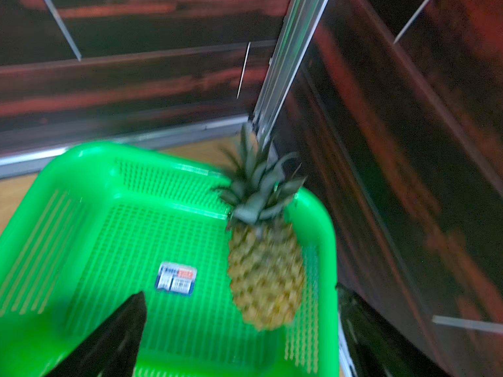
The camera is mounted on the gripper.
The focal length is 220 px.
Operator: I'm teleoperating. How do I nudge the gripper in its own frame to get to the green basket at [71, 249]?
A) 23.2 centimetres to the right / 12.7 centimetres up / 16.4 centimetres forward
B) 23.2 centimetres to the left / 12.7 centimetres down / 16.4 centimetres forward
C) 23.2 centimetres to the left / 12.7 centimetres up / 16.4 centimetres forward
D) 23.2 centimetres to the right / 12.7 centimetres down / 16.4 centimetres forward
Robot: B
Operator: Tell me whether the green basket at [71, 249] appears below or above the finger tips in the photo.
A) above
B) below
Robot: A
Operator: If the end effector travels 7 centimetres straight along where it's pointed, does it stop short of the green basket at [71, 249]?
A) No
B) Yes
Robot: B
